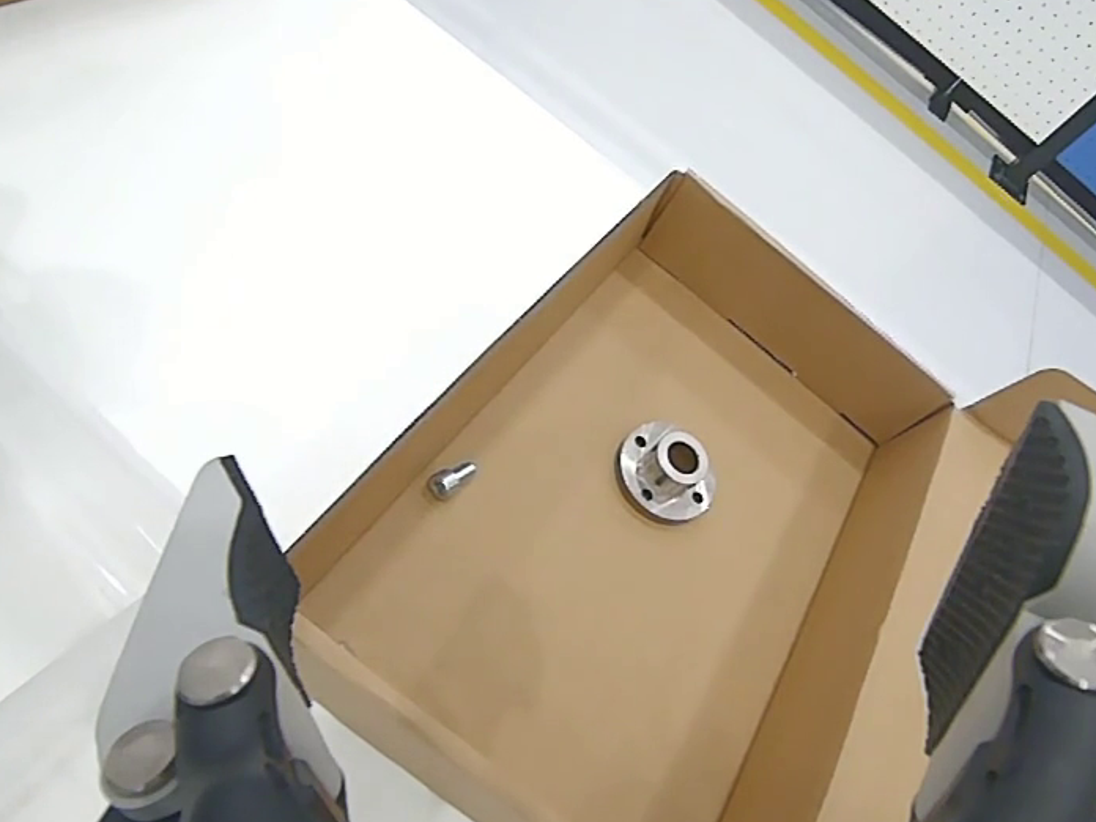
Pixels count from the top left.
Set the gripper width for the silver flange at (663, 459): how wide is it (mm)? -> 47mm
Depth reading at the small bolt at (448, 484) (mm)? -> 333mm
